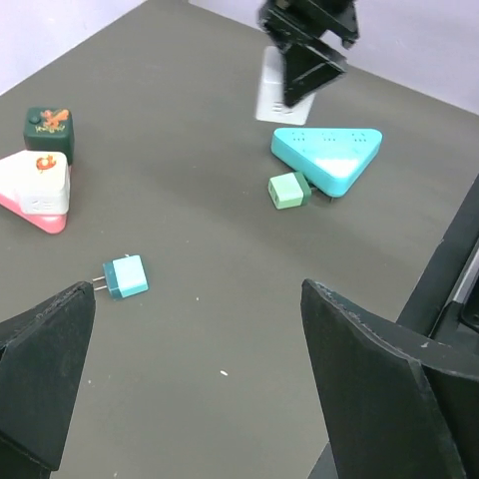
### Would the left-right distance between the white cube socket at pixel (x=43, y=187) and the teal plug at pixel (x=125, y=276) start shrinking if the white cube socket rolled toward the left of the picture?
no

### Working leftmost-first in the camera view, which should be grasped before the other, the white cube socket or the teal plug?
the white cube socket

